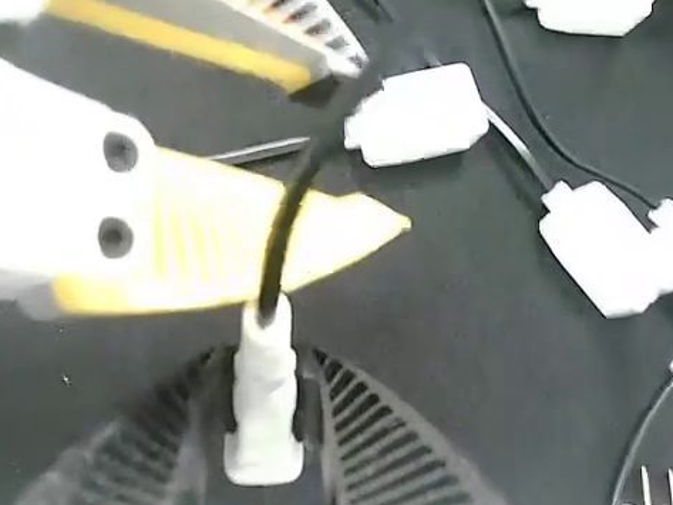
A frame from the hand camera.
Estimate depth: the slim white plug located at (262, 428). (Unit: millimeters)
123
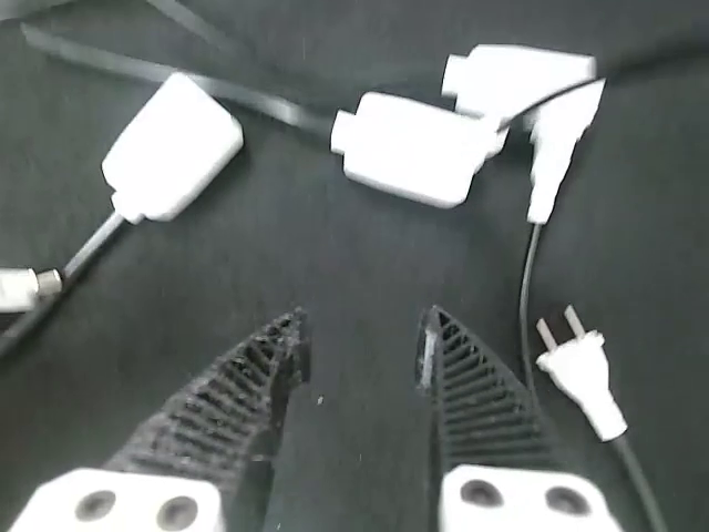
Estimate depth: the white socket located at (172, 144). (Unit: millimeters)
190
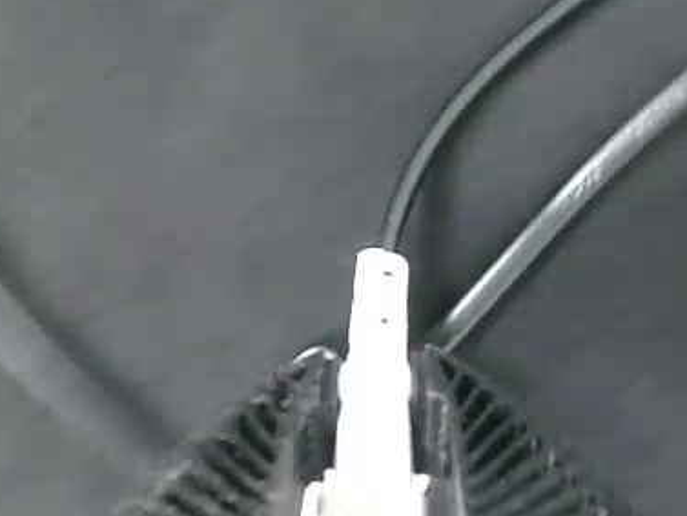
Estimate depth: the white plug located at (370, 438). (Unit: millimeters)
118
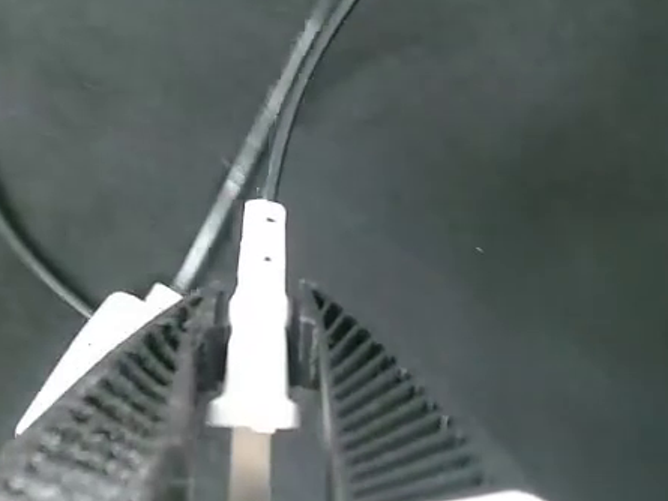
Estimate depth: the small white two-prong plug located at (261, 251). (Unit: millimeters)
132
